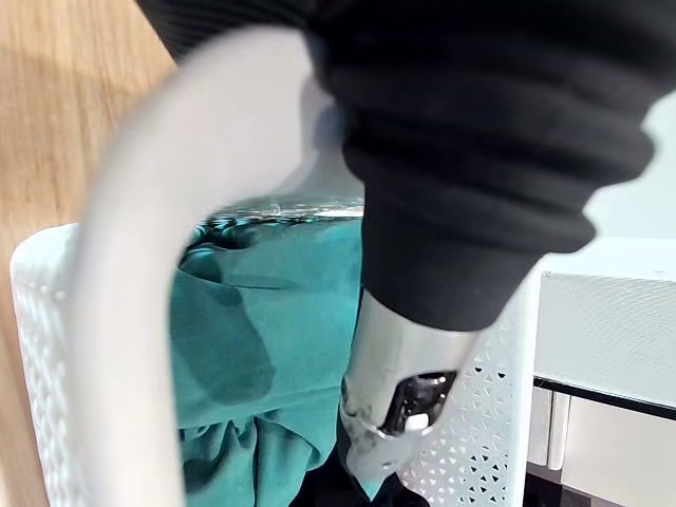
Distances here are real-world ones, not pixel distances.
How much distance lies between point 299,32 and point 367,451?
10.9cm

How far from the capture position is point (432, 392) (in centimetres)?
8.3

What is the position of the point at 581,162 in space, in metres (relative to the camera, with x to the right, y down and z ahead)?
(0.034, -0.015, 0.046)

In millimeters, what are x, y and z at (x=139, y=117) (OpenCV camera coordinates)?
(-32, -23, 50)

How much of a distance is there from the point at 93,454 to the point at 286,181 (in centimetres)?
5.6

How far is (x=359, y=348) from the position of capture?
0.081 m

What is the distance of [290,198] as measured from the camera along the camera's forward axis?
7.6cm

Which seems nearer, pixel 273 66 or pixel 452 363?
pixel 273 66

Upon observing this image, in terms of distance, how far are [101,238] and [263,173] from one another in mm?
28

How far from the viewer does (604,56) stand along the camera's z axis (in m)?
0.038

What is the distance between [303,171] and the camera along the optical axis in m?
0.066

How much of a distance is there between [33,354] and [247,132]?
108 mm

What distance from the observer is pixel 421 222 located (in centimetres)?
5.3

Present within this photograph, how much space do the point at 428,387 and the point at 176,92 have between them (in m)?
0.081

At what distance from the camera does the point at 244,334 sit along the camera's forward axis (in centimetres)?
13.5

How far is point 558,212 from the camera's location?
5.1 cm

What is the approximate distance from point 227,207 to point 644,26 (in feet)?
0.224

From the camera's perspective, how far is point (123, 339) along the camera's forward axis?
0.157 feet

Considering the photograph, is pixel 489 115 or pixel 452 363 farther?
pixel 452 363

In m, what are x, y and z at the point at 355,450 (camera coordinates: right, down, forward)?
(0.003, 0.060, 0.102)
